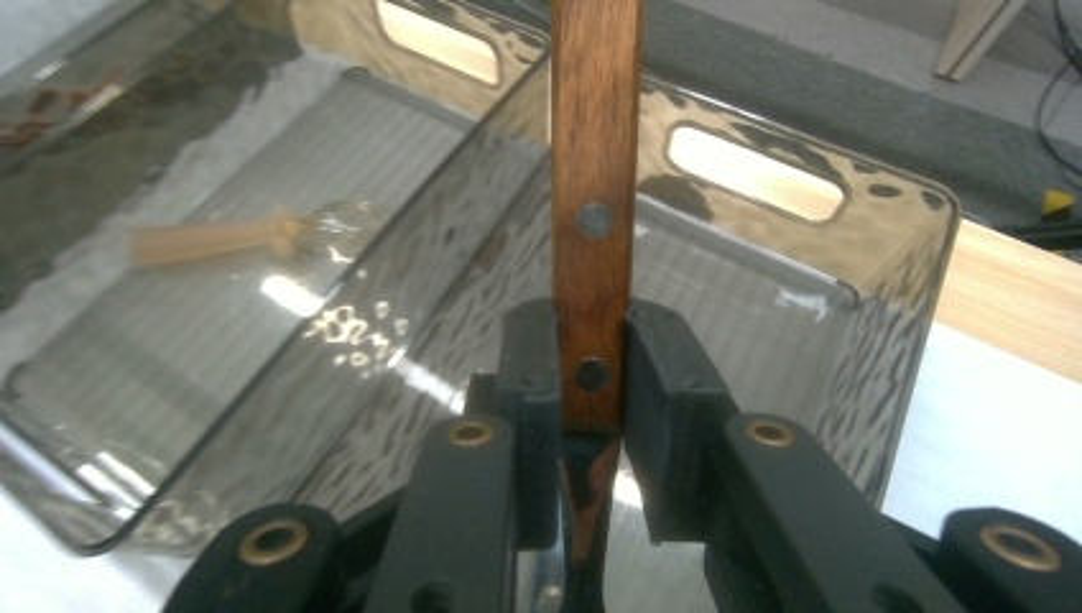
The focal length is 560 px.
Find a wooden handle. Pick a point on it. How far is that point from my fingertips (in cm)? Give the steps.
Where the fingertips would meet: at (584, 339), depth ≈ 11.2 cm
Wooden handle: at (595, 26), depth ≈ 7.9 cm
Ahead = object depth − fingertip depth = 7.9 − 11.2 = -3.3 cm
Right of the fingertips ≈ -0.1 cm
Down from the fingertips ≈ -4.7 cm
Distance = √(ahead² + right² + down²) = √((-3.3)² + (-0.1)² + (-4.7)²) = 5.7 cm
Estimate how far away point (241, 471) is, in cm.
19.7
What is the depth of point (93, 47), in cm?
26.0
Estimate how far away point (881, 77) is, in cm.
139.4
